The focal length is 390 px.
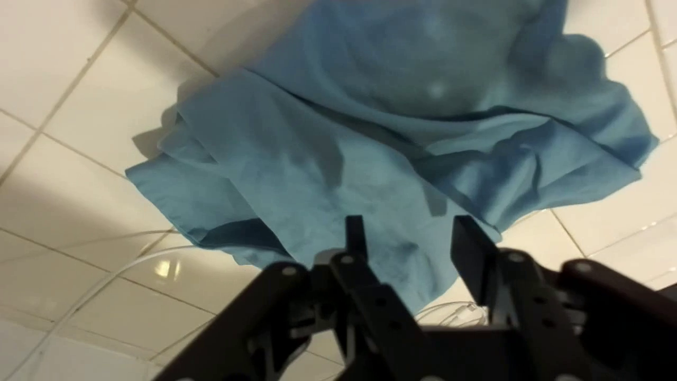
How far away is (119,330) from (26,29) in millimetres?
320

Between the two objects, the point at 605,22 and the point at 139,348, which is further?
the point at 139,348

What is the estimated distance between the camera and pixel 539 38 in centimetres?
23.4

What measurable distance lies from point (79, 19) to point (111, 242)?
0.188 m

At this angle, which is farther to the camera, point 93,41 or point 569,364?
point 93,41

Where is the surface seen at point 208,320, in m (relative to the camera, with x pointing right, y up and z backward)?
(-0.143, -0.138, -0.419)

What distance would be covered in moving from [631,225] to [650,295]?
1.095ft

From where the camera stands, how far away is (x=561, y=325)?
8.8 cm

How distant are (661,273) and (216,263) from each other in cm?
48.2

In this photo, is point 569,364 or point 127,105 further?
point 127,105

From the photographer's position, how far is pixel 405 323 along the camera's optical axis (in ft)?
0.292

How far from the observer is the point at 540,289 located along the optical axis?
0.332 feet

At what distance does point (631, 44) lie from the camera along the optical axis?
25.4cm

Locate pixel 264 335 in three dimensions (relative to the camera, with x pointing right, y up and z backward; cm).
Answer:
(-1.8, -3.5, -9.5)

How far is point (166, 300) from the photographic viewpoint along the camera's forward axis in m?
0.390

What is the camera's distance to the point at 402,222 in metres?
0.278

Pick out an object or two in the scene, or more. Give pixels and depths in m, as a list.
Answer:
- rumpled blue fabric cloth [360,159]: 0.244 m

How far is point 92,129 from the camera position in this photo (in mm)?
259
